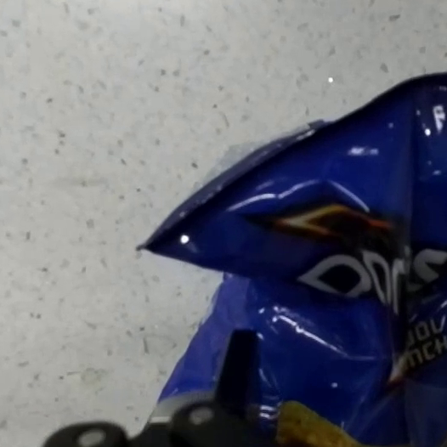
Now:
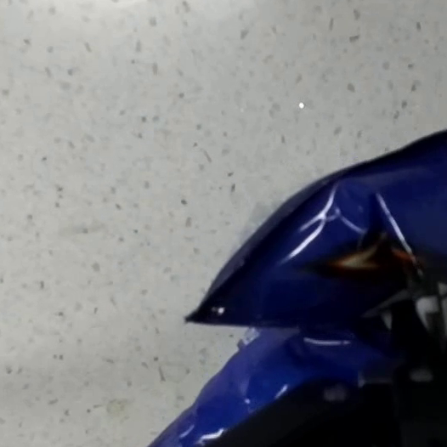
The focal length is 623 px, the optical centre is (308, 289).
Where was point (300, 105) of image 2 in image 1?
[329, 79]
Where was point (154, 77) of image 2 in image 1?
[180, 29]
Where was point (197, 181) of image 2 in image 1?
[211, 145]
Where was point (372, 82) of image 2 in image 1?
[406, 66]
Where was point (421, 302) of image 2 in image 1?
moved
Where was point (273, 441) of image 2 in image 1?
on the gripper
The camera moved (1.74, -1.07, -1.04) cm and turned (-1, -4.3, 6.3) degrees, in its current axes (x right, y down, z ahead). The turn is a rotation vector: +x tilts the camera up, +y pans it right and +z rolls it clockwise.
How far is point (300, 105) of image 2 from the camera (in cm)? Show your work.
In image 1: (329, 79)
Lens distortion: small
With the camera's turn undone = (329, 79) rotated by (1, 4.3, -6.3) degrees = (352, 62)
Shift in x = 352 - 300 = 52 px
Pixels from centre = 352 - 308 = 44 px
Depth = (focal length * move right - pixels from centre * move ahead) / shift = (623 * 1.74 - 44 * (-1.04)) / 52 = (1084.02 - (-45.76)) / 52 = 1129.78 / 52 = 21.7 cm
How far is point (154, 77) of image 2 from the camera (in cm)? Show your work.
In image 1: (180, 29)
Lens distortion: small
With the camera's turn undone = (180, 29) rotated by (1, 4.3, -6.3) degrees = (199, 33)
Shift in x = 199 - 154 = 45 px
Pixels from centre = 199 - 308 = -109 px
Depth = (focal length * move right - pixels from centre * move ahead) / shift = (623 * 1.74 - (-109) * (-1.04)) / 45 = (1084.02 - 113.36) / 45 = 970.66 / 45 = 21.6 cm
